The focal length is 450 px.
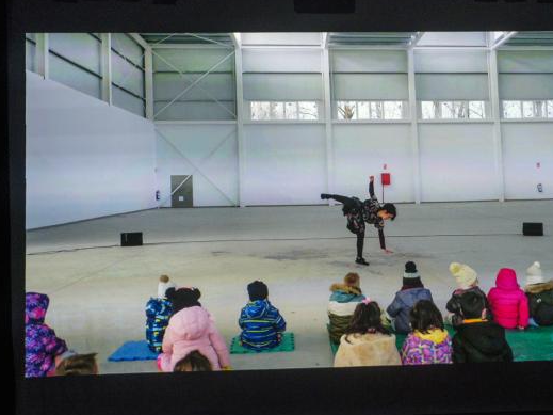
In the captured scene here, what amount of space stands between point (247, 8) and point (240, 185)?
1842 cm

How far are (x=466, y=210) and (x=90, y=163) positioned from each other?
13186 millimetres

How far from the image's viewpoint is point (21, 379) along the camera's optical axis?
7.71ft

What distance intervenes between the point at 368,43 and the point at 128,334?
20.1 m

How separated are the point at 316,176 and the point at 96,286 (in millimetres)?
15751

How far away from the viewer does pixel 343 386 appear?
2.41 m

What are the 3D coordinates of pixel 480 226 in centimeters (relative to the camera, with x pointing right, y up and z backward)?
(515, -49, -1130)

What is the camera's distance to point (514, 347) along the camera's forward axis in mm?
3274

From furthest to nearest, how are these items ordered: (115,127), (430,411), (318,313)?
1. (115,127)
2. (318,313)
3. (430,411)

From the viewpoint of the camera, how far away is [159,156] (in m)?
21.1

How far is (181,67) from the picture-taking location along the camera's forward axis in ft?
69.4

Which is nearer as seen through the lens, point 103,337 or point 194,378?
point 194,378

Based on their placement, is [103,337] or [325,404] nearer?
[325,404]

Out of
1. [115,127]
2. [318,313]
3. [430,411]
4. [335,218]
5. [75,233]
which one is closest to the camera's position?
[430,411]

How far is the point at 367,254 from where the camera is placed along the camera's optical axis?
7.64 metres

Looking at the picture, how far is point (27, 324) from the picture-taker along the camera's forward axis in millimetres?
2752

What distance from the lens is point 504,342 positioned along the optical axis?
2.46 metres

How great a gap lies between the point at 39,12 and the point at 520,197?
22152 mm

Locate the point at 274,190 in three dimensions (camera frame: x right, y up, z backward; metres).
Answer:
(-0.10, 0.78, -20.64)

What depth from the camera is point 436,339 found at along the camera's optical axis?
2.57 m

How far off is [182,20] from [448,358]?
2475 mm

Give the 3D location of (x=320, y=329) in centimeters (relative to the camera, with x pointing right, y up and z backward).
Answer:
(38, -105, -385)

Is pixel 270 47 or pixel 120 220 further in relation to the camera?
pixel 270 47
